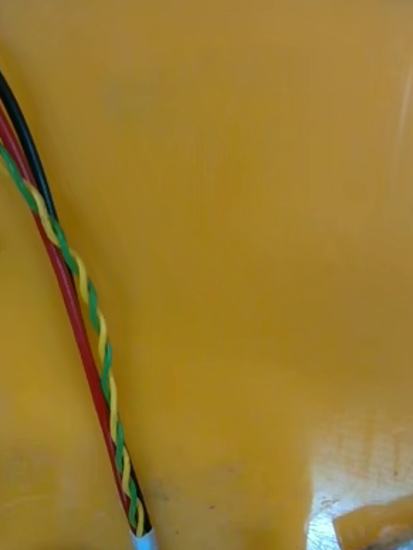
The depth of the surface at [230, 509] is 0.104 m.
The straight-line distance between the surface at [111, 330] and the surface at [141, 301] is 0.007 m.
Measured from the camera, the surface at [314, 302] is 0.091 m away.
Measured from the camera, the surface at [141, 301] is 0.091 m away.
